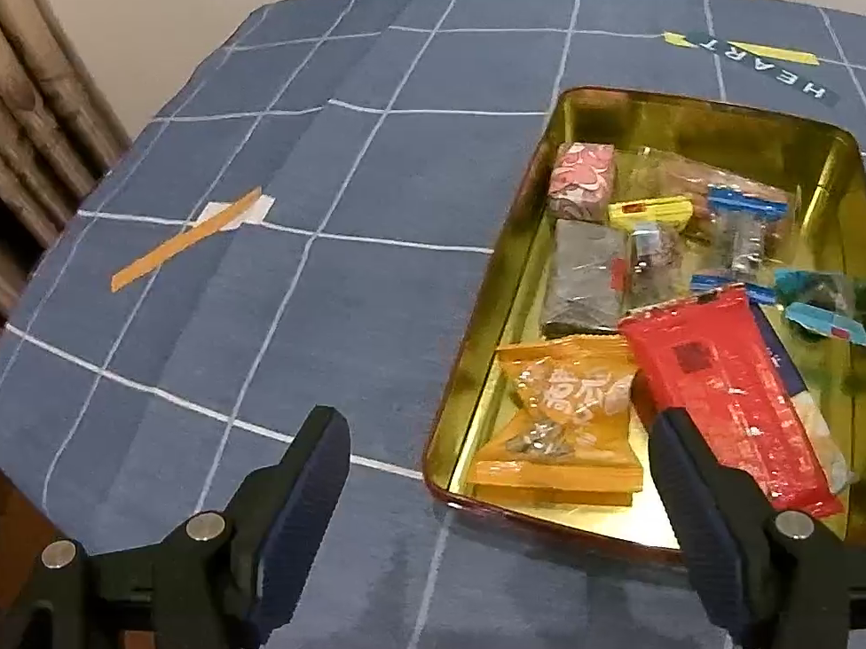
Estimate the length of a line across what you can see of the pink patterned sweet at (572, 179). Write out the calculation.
Physical span ~ 3.4 cm
Edge pixels: (551, 177), (613, 184)
Span in pixels = sqrt((613 - 551)**2 + (184 - 177)**2) = 62 px
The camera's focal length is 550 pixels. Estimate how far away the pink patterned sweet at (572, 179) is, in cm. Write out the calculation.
Depth = focal length * physical span / span in pixels = 550 * 3.4 / 62 = 30.2 cm
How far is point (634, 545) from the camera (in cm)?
15.7
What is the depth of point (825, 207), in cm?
28.3
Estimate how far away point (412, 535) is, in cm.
21.0
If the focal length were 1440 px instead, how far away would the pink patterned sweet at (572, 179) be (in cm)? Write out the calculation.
Depth = focal length * physical span / span in pixels = 1440 * 3.4 / 62 = 79.0 cm
